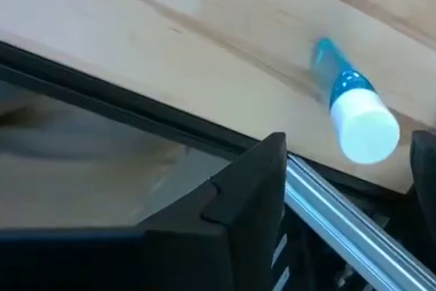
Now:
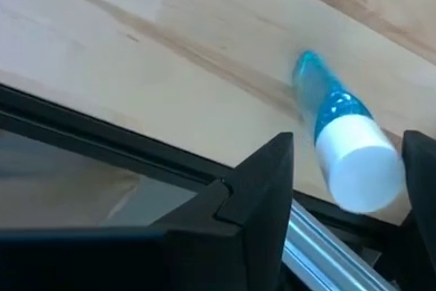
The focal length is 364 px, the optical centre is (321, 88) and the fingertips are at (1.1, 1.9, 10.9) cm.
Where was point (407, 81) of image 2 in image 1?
[410, 65]
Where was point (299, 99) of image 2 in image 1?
[317, 82]
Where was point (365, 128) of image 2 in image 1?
[370, 99]
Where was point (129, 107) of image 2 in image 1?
[175, 88]
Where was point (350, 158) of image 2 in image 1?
[356, 121]
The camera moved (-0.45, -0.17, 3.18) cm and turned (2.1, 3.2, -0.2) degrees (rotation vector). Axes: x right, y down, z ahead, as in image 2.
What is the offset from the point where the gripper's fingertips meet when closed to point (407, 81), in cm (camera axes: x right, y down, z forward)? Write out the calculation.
Match in image 1: (410, 65)
Lens distortion: small
Corrected for the turn = (410, 65) rotated by (-2.1, -3.2, 0.2) degrees = (389, 79)
Disparity in x = 389 - 407 = -18 px
Pixels from centre = 389 - 321 = 68 px
Depth = (focal length × move right - pixels from centre × move ahead) / disparity = (364 × (-0.45) - 68 × 3.18) / (-18) = (-163.8 - 216.24) / (-18) = -380.04 / (-18) = 21.1 cm
Right of the camera = (x - centre x) × depth / focal length = (407 - 321) × 21.1 / 364 = 5.0 cm
Down from the camera = (y - centre y) × depth / focal length = (81 - 88) × 21.1 / 364 = -0.4 cm
Offset = (right, down, depth) - fingertips = (5.0, -0.4, 21.1) - (1.1, 1.9, 10.9) = (3.9, -2.3, 10.2) cm
If I closed now, would that point be between the fingertips? no
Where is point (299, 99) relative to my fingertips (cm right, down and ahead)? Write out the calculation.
Match in image 1: (317, 82)
Lens distortion: small
Corrected for the turn = (317, 82) rotated by (-2.1, -3.2, 0.2) degrees = (297, 95)
Disparity in y = 95 - 99 = -4 px, too small to triangulate
Estimated depth ≈ 17.1 cm
Right of the camera = (x - centre x) × depth / focal length = (299 - 321) × 17.1 / 364 = -1.0 cm
Down from the camera = (y - centre y) × depth / focal length = (99 - 88) × 17.1 / 364 = 0.5 cm
Offset = (right, down, depth) - fingertips = (-1.0, 0.5, 17.1) - (1.1, 1.9, 10.9) = (-2.1, -1.4, 6.2) cm
If I closed now, would that point be between the fingertips? no
